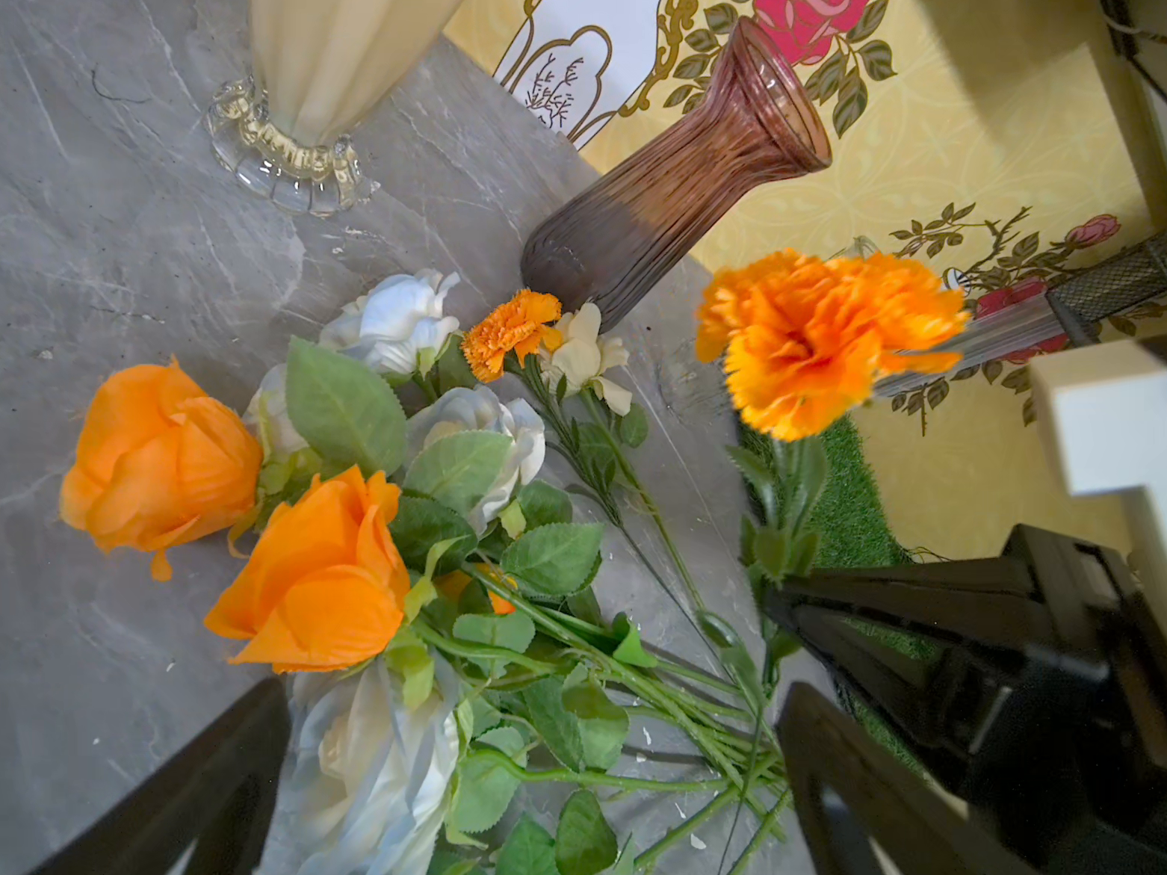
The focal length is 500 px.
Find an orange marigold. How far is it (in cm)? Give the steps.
Pixel: (515, 328)
Endpoints: (500, 305), (525, 355)
Span in pixels = sqrt((525 - 500)^2 + (355 - 305)^2) = 56 px
Real span: about 3.6 cm
Depth = focal length * real span / span in pixels = 500 * 3.6 / 56 = 32.1 cm
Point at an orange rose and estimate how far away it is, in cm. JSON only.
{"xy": [161, 483], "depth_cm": 17.2}
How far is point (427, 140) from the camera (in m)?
0.42
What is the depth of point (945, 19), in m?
0.46
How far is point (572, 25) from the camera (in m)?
0.50
